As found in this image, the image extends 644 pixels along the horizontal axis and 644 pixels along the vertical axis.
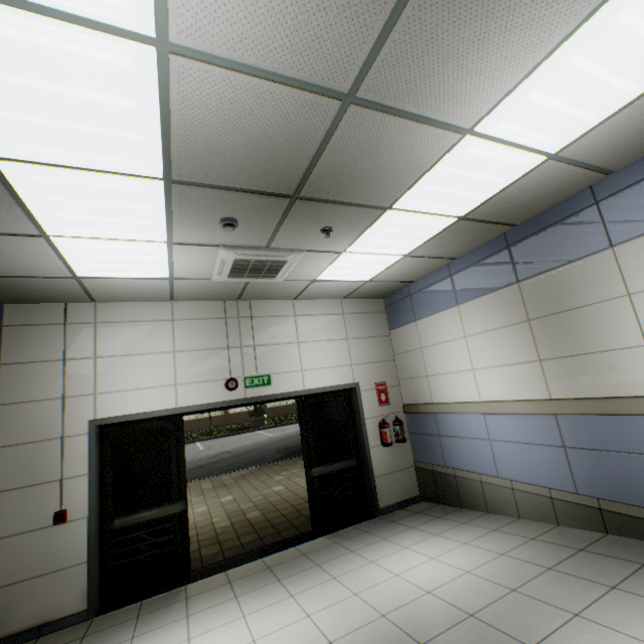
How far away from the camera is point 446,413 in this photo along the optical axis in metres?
5.22

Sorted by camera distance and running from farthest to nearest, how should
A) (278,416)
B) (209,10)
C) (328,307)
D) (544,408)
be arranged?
1. (278,416)
2. (328,307)
3. (544,408)
4. (209,10)

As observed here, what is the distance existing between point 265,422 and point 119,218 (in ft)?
82.0

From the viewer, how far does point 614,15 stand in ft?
5.48

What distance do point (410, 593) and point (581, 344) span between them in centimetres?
307

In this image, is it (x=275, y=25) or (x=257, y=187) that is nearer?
(x=275, y=25)

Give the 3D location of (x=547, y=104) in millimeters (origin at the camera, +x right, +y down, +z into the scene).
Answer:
(1536, -1481, 2189)

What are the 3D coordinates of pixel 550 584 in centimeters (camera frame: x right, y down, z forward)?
(192, 220, 270)

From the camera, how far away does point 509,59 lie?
183 cm

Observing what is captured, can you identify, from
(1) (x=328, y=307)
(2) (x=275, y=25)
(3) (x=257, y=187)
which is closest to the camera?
(2) (x=275, y=25)

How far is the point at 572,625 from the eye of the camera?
2.20 metres

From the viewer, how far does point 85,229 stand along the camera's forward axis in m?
2.85

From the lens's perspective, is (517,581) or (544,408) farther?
(544,408)

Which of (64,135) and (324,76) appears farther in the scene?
(64,135)

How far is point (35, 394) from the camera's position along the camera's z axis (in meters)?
4.11

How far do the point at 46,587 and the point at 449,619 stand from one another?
442 centimetres

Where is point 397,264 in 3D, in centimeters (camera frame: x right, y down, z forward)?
(114, -87, 482)

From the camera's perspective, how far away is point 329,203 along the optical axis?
2.99 m

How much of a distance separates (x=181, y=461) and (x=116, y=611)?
1.71 m

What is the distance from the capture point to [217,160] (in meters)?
2.26

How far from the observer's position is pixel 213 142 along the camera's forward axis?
82.8 inches

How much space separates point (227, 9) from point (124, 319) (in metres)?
4.35

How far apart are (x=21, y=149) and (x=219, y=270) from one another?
216 cm
